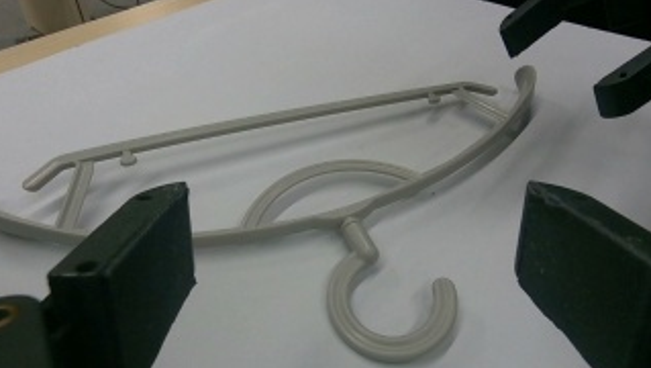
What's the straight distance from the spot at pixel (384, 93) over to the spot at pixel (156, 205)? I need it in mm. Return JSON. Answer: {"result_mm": 326}
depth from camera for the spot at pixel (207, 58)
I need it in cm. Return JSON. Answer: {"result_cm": 42}
